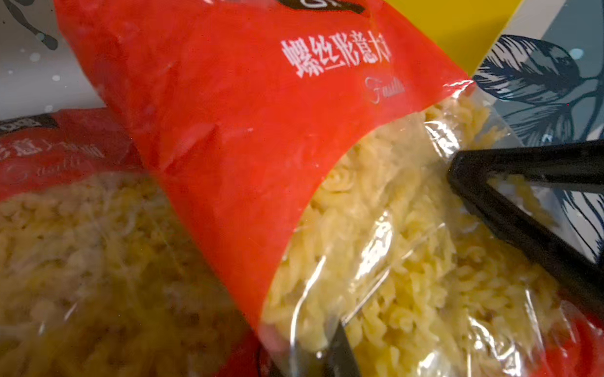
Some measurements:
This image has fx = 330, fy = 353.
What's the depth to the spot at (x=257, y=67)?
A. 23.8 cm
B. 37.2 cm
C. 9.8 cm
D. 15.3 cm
C
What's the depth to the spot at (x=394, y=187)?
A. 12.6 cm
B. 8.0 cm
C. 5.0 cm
A
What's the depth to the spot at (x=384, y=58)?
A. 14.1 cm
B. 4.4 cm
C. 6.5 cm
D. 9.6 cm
A
